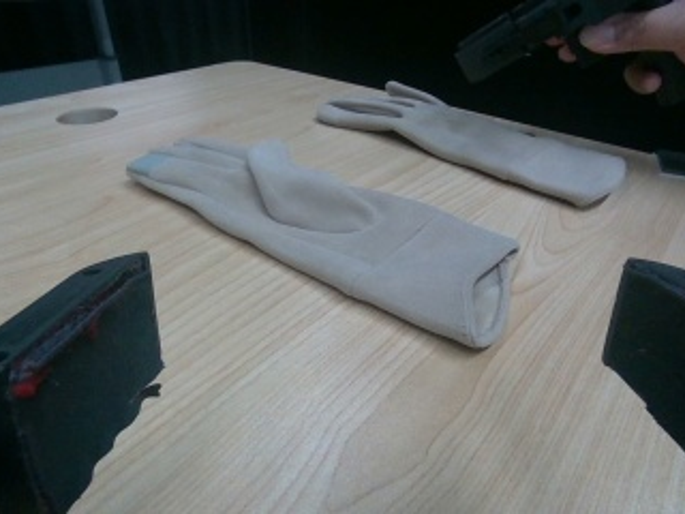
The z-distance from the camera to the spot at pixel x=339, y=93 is 49.1 cm.
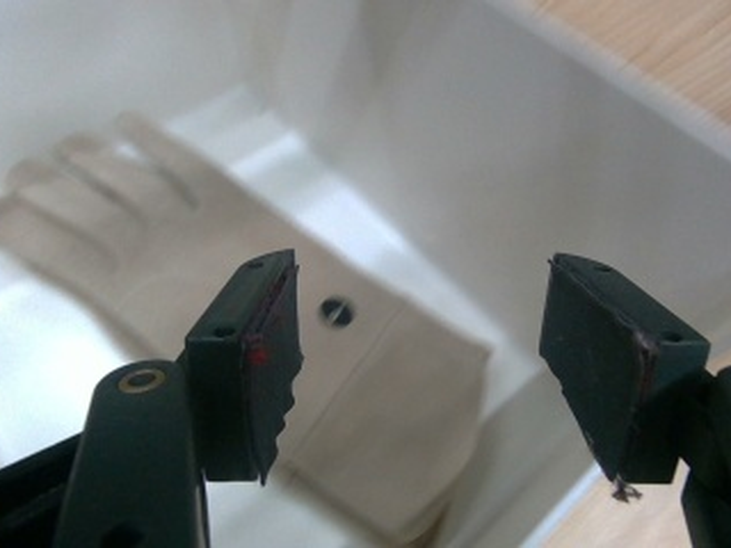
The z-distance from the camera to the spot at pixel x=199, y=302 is 21.0 cm.
